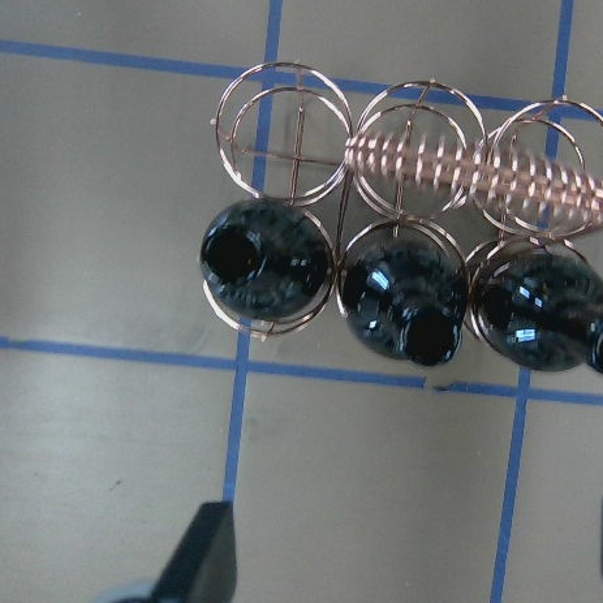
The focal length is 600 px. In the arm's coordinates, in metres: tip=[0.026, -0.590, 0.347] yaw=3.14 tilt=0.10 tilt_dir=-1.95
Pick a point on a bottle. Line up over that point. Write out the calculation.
Bottle: pixel (266, 257)
Where the gripper would land: (370, 358)
Offset right in the picture ≈ -0.049 m
Offset up in the picture ≈ 0.073 m
Picture right, in the arm's axes = (cos(yaw), sin(yaw)) = (cos(3.14), sin(3.14)) = (-1.000, 0.002)
Picture up, in the arm's axes = (-sin(yaw), cos(yaw)) = (-0.002, -1.000)
Move = offset right × picture right + offset up × picture up = -0.049 × (-1.000, 0.002) + 0.073 × (-0.002, -1.000) = (0.049, -0.073) m
Target = tip + move = (0.026, -0.590) + (0.049, -0.073) = (0.075, -0.663) m
Distance to move = √(0.049² + (-0.073)²) = 0.088 m
Lined up before the move (within 0.02 m)? 0.088 ≥ 0.02, so no
